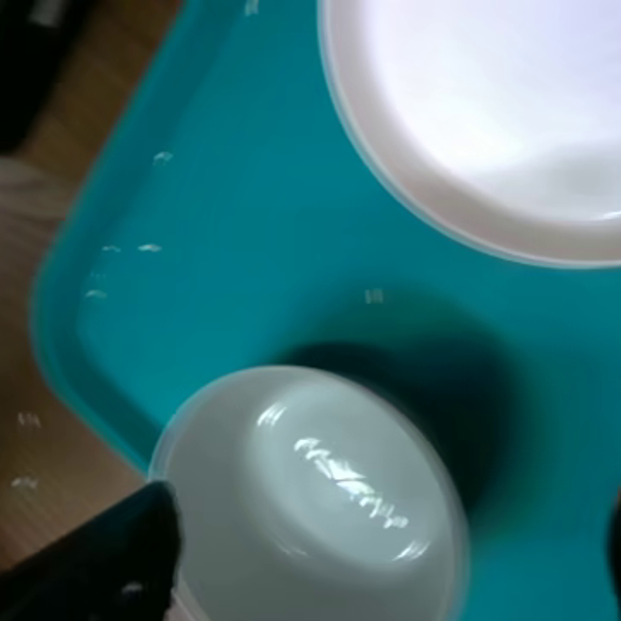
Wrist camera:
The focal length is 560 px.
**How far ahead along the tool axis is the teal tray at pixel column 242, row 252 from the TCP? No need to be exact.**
~16 centimetres.

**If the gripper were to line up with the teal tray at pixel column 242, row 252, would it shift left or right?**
Left.

